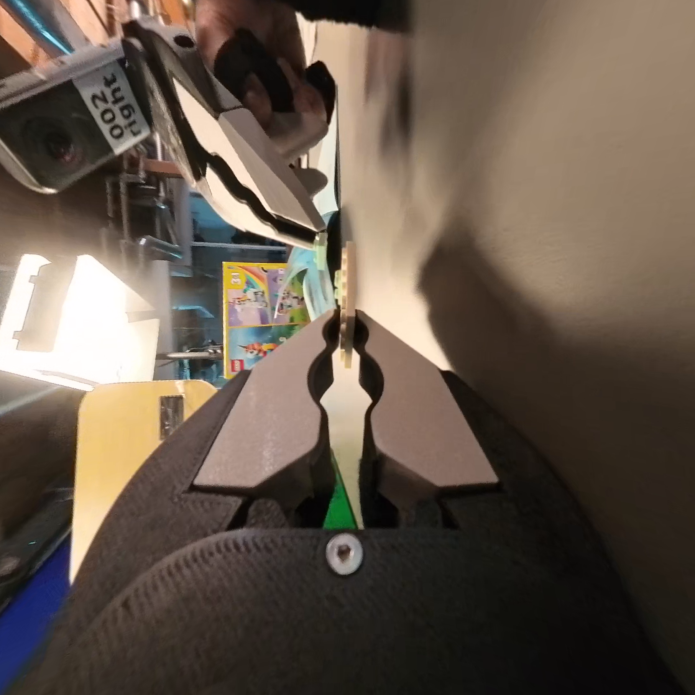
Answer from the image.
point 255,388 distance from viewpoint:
8.9 centimeters.
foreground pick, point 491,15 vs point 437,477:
Point 437,477.
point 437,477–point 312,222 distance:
11.6 centimeters.
